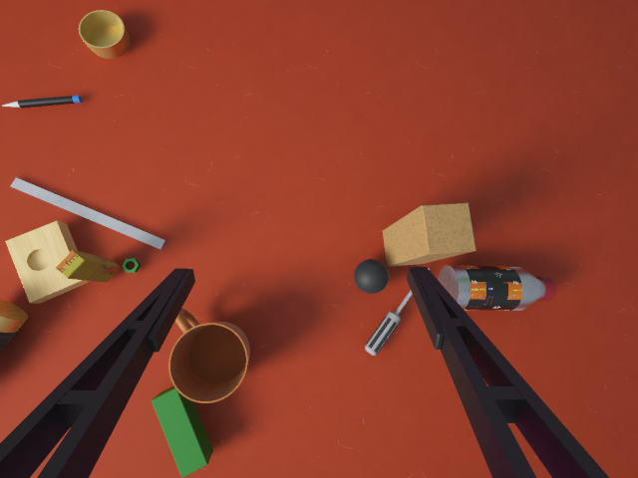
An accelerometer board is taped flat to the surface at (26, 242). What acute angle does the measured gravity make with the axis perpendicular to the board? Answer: 0°.
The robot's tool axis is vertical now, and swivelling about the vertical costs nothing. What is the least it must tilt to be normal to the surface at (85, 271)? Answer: 90°.
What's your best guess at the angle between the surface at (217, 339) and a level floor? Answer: 0°.
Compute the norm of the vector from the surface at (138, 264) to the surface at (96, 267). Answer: 5 centimetres.
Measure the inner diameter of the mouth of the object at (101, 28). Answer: 5 centimetres.
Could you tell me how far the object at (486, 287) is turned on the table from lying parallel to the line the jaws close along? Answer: 1°.
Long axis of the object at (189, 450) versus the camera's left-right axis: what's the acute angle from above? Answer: 65°.
